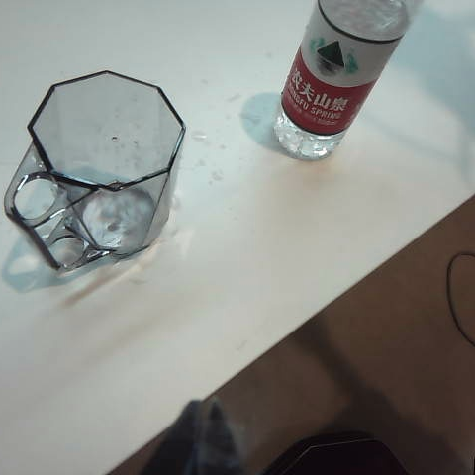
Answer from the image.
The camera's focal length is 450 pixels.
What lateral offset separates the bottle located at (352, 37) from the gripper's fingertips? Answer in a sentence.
The off-center distance of the bottle located at (352, 37) from the gripper centerline is 7.3 cm to the right.

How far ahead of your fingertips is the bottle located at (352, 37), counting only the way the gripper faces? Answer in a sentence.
Looking down the gripper's axis, the fingertips are behind the bottle located at (352, 37) by 24.7 cm.

